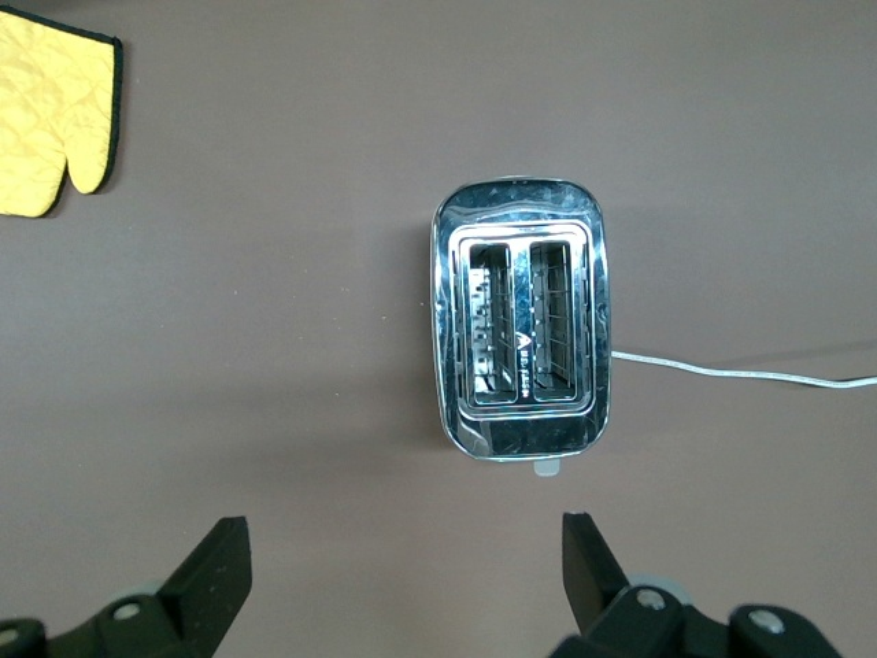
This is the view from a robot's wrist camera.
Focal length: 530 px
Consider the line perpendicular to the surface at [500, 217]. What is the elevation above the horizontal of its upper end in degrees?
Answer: 88
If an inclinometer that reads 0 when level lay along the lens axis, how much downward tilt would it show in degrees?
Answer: 87
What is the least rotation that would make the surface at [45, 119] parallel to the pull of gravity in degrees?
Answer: 82
